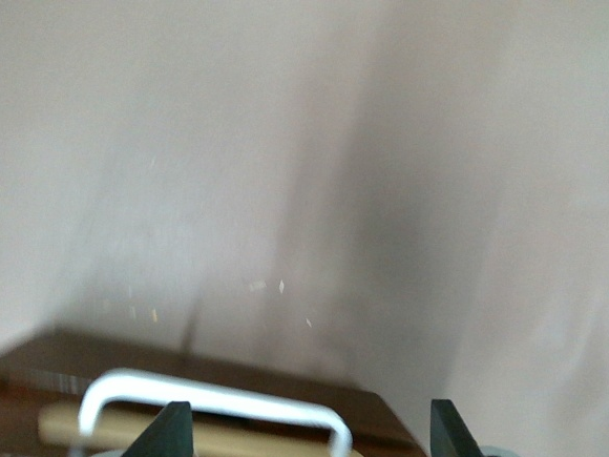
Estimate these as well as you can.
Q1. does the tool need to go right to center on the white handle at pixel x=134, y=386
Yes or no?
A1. no

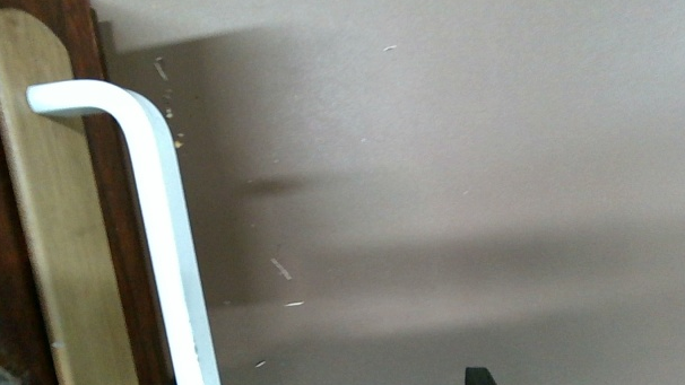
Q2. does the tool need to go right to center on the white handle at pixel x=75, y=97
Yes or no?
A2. no

